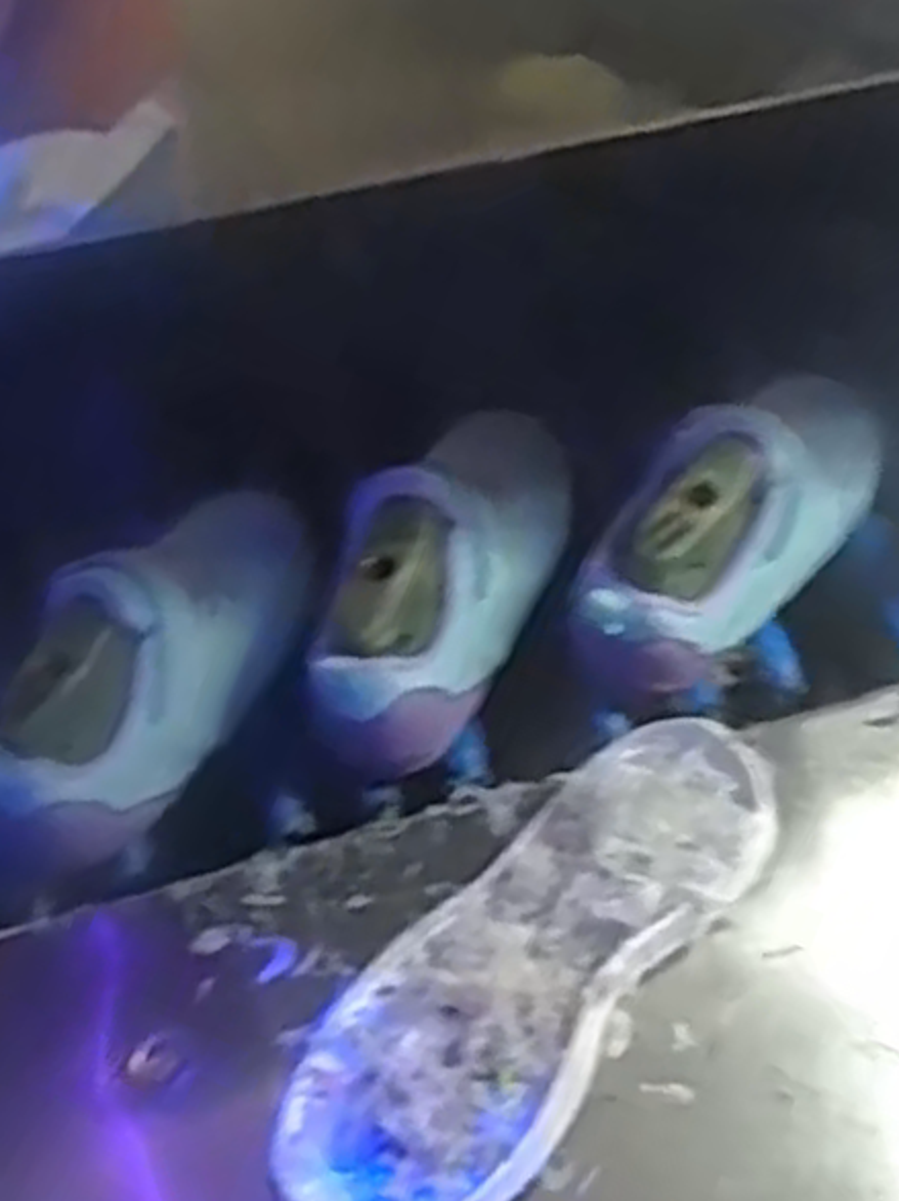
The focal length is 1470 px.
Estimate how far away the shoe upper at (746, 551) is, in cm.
60.2
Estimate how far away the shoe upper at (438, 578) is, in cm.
60.4
